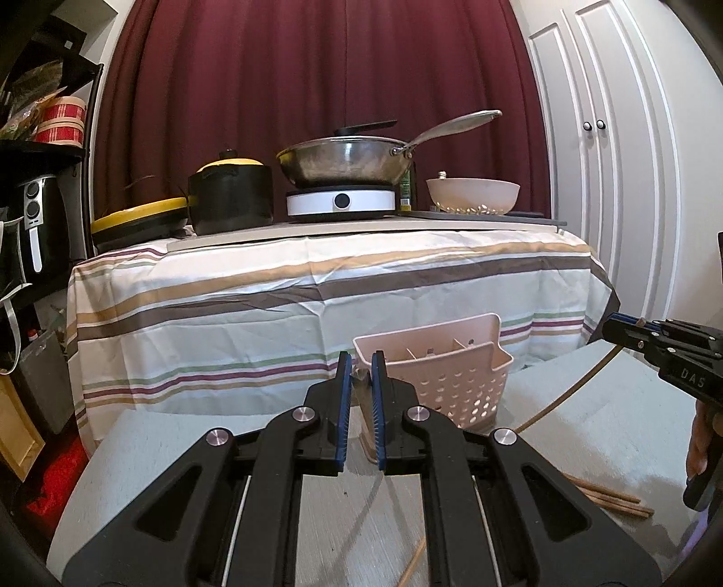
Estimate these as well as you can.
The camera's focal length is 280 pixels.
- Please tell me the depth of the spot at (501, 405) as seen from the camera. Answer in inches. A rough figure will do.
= 14
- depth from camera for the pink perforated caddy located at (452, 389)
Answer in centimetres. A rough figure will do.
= 27
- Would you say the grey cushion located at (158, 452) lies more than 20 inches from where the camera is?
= no
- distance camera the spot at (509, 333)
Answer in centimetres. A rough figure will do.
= 51
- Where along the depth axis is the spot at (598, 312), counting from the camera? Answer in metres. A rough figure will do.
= 0.52
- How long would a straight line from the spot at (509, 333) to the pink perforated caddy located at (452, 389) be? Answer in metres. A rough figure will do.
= 0.32
